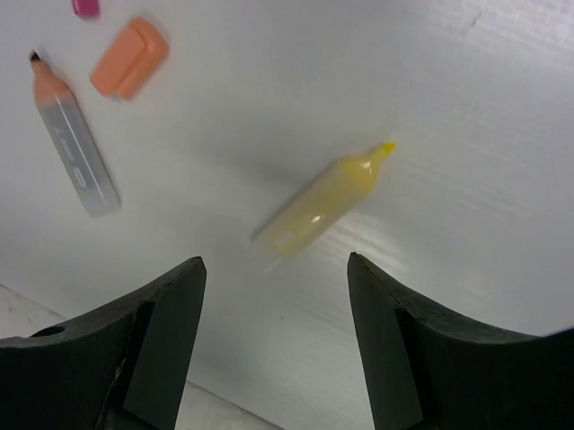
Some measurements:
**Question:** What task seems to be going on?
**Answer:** Probably picking up a marker-like item

**Question:** How far off is point 457,238 from the yellow marker located at 322,199? Tell me briefly.
**Answer:** Looks like 3.0 in.

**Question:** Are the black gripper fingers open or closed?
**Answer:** Open

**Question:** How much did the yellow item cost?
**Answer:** Can't tell from the photo

